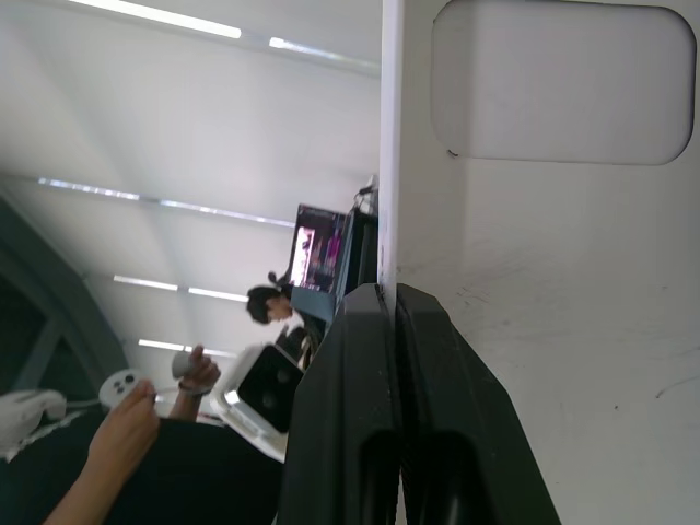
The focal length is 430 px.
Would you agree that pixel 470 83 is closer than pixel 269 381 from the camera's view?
Yes

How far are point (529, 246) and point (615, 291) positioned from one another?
2.7 centimetres

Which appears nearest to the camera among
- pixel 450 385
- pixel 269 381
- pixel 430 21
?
pixel 450 385

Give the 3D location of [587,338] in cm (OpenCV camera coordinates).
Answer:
(6.6, 2.1, 11.6)

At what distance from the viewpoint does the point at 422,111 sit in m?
0.114

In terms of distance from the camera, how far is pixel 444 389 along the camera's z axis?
6.5 centimetres

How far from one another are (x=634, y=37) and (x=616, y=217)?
0.166 ft

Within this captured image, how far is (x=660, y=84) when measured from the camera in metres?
0.121

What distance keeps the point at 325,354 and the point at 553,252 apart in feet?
0.251

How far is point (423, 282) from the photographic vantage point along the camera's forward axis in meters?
0.115

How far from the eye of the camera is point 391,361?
71 mm

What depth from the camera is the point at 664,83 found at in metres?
0.122

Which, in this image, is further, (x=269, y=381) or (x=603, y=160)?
(x=269, y=381)

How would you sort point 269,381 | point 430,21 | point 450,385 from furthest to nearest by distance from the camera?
point 269,381 → point 430,21 → point 450,385

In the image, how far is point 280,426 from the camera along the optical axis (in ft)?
0.769

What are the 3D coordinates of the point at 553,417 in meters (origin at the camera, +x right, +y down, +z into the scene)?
(0.056, 0.042, 0.115)

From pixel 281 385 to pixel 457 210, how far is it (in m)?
0.168

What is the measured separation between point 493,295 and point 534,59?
6.6 centimetres

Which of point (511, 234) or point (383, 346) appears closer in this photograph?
point (383, 346)

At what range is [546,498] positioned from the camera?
57 mm

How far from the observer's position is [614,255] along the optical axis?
11.8cm

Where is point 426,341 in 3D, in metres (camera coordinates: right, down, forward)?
(0.014, 0.013, 0.072)
